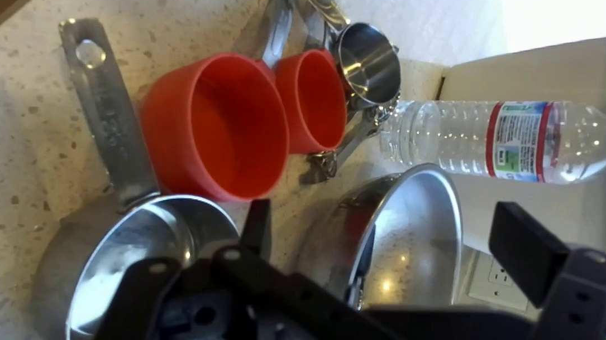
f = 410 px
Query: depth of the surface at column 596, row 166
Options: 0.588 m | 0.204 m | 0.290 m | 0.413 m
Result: 0.290 m
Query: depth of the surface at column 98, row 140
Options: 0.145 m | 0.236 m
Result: 0.145 m
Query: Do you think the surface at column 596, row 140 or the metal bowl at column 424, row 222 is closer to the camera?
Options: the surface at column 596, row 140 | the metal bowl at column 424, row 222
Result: the surface at column 596, row 140
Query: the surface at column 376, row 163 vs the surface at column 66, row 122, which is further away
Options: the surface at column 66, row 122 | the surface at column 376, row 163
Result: the surface at column 376, row 163
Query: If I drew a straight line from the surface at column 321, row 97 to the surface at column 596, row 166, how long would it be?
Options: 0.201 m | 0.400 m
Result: 0.201 m
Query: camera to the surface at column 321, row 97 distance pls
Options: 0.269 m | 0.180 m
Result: 0.269 m
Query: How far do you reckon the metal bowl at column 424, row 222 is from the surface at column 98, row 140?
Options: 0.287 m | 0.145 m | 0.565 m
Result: 0.287 m
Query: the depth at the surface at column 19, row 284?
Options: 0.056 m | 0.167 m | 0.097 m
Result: 0.167 m
